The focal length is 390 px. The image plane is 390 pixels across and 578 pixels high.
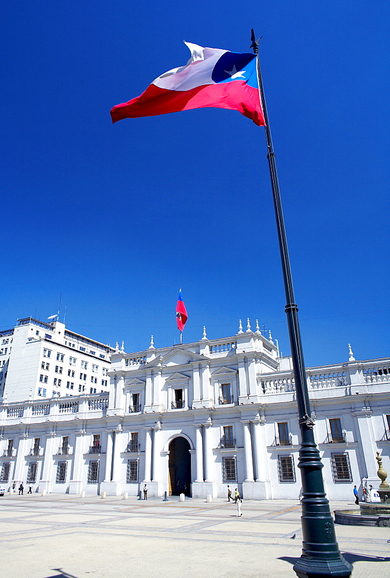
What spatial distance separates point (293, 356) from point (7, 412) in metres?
54.8

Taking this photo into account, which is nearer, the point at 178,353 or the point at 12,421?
the point at 178,353

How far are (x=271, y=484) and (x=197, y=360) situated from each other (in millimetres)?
13255

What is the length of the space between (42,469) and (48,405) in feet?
24.5

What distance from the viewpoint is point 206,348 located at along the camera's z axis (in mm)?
41375

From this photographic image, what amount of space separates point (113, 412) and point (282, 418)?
1903cm

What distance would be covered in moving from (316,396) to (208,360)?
36.8 ft

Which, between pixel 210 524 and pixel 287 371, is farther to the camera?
pixel 287 371

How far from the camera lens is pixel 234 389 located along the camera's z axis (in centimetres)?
3869

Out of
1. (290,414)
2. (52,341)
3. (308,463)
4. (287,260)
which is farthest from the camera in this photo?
(52,341)

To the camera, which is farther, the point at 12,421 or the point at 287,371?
the point at 12,421

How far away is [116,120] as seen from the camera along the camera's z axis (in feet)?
39.6

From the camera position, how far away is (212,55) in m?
12.7

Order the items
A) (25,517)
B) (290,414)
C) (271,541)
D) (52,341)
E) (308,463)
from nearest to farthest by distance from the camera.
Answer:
1. (308,463)
2. (271,541)
3. (25,517)
4. (290,414)
5. (52,341)

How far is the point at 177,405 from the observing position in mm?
41250

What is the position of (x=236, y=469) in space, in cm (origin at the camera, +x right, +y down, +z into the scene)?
(381, 1638, 3578)

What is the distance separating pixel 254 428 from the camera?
3569cm

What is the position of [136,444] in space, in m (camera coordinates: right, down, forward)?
(-6.22, 16.51, 41.69)

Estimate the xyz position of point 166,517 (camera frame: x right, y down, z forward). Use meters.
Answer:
(-1.69, 13.76, 23.73)

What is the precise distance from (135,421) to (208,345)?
11.5m

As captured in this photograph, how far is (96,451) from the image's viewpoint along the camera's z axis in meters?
43.9

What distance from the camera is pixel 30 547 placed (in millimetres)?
14352

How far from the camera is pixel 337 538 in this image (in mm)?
15055
